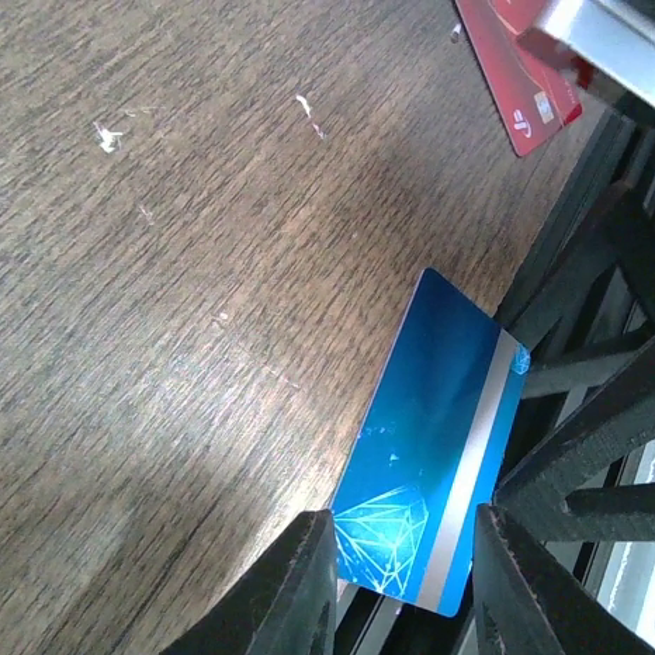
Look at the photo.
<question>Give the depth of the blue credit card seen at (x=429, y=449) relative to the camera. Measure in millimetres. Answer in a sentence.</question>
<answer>Its depth is about 154 mm.</answer>
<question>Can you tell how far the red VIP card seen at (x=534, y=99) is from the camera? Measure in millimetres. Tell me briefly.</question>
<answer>About 200 mm from the camera.</answer>
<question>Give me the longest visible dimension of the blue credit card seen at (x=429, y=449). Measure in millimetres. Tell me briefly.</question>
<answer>close to 86 mm</answer>
